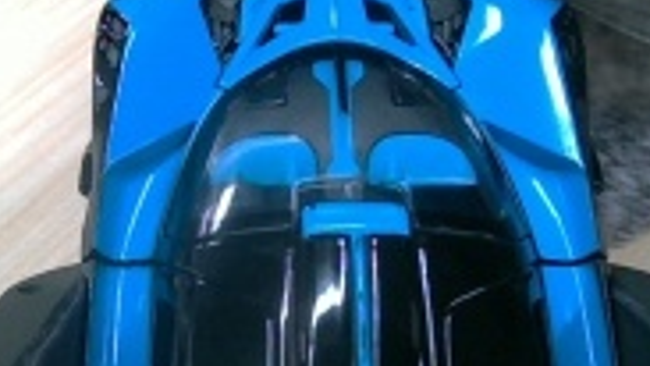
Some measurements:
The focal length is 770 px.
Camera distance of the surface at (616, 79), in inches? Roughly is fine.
6

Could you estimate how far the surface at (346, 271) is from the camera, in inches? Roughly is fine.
3

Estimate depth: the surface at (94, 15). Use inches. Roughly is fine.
9

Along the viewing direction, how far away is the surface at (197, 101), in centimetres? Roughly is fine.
9

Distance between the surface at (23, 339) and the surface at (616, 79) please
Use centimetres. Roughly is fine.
11

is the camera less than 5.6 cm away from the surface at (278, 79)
no

